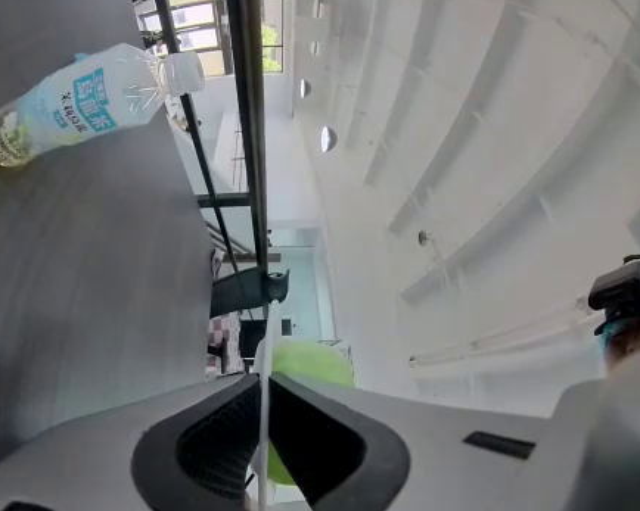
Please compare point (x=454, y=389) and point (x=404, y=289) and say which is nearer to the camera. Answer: point (x=454, y=389)
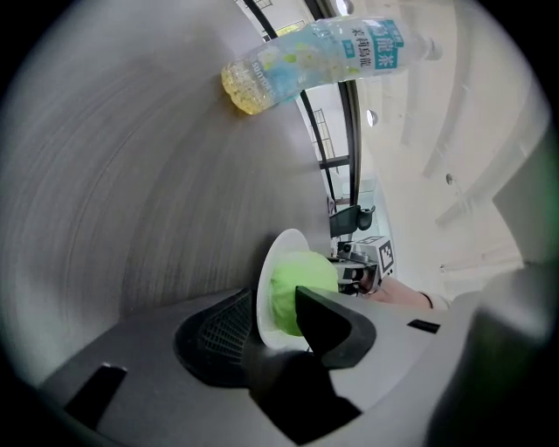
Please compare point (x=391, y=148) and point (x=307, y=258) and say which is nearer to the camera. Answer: point (x=307, y=258)
